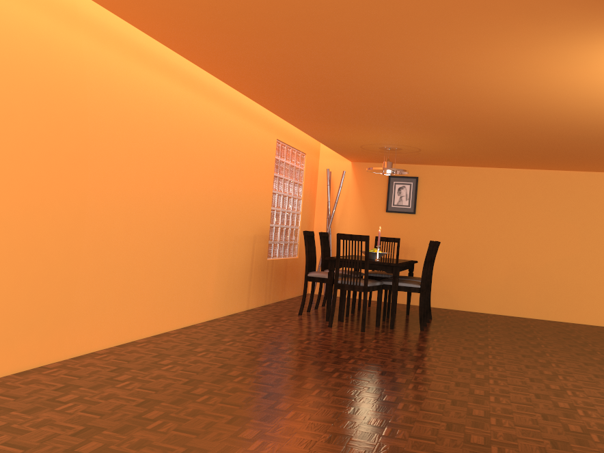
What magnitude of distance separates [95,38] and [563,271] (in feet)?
18.7

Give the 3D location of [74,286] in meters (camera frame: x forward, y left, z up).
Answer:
(3.28, 1.24, -0.33)

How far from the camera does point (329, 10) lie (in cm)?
251

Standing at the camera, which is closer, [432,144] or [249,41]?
[249,41]

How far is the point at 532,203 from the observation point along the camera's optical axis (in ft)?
23.2

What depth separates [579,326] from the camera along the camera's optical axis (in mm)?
6659

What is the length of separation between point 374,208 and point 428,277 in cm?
182

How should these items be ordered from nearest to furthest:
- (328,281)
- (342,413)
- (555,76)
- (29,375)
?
1. (342,413)
2. (29,375)
3. (555,76)
4. (328,281)

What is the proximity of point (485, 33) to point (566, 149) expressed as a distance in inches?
128

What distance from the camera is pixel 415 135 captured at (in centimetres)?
538

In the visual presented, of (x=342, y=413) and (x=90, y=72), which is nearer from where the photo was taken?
(x=342, y=413)

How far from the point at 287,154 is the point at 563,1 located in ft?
14.8

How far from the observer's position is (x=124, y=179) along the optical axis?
3.65m

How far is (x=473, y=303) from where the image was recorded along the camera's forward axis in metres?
7.22

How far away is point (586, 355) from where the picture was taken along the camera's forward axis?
4.78 metres

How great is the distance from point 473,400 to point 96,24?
2.83 meters

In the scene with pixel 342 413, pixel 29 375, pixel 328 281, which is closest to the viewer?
pixel 342 413

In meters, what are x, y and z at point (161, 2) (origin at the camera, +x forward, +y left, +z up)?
(2.56, 0.60, 0.95)

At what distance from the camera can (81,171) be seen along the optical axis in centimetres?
326

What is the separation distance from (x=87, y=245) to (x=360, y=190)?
15.5 ft

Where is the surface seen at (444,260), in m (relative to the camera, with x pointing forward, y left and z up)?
(7.33, -1.71, -0.41)

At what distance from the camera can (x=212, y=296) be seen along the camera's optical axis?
4.98 meters
